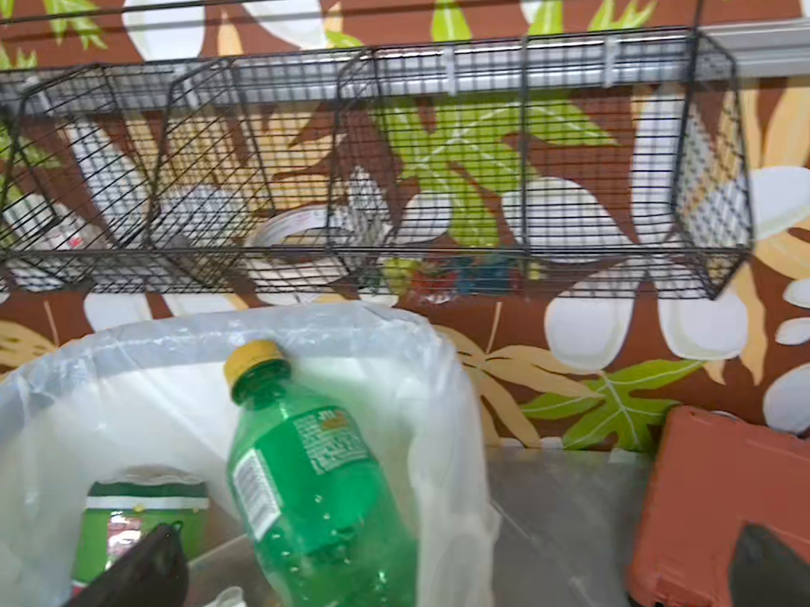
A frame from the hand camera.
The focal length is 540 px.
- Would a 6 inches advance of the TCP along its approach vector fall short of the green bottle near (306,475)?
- No.
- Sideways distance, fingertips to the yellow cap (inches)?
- Just about 3.9 inches to the left.
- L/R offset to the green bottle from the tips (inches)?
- Looks like 2.3 inches to the left.
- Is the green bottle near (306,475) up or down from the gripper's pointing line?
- Shift down.
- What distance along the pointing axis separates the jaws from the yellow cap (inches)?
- Close to 6.6 inches.
